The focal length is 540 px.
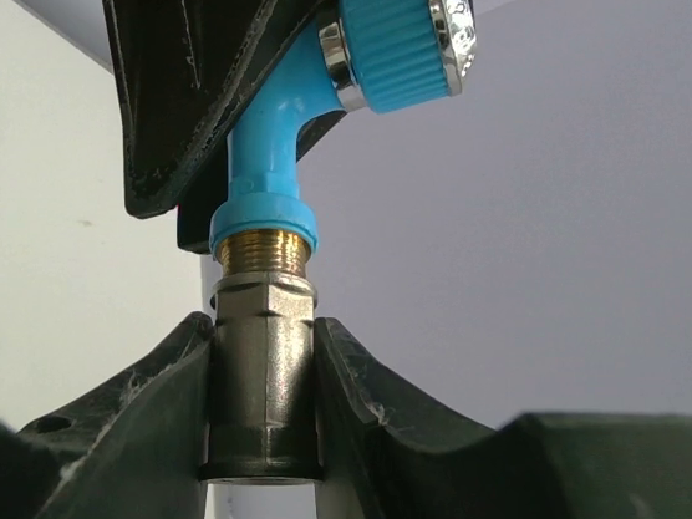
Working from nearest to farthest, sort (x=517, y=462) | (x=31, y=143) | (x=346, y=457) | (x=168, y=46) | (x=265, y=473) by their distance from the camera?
(x=517, y=462) < (x=346, y=457) < (x=265, y=473) < (x=168, y=46) < (x=31, y=143)

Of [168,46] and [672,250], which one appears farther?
[672,250]

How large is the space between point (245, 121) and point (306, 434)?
0.081 metres

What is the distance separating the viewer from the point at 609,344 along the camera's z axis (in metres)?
0.679

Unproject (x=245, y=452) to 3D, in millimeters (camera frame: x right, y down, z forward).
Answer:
(-20, 38, 103)

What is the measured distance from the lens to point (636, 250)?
0.694 metres

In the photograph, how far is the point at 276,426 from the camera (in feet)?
0.347

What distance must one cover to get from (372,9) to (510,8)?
0.815m

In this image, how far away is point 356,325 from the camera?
2.670ft

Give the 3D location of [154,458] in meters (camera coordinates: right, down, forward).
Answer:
(-0.021, 0.022, 0.058)

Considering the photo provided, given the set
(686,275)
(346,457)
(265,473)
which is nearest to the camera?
(346,457)

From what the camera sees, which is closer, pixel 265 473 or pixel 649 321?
pixel 265 473

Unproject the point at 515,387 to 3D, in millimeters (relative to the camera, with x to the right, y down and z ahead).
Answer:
(210, 162, 711)

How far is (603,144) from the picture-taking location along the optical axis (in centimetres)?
74.1

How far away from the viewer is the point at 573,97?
773 millimetres

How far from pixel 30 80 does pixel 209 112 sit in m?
0.631

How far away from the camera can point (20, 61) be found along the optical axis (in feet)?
1.997

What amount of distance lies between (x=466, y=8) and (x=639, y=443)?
5.04 inches

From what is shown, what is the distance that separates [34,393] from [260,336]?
0.544m

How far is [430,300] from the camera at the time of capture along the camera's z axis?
0.782 metres

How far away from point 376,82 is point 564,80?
0.734 metres

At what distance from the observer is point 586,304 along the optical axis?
2.296 ft

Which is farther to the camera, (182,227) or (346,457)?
(182,227)
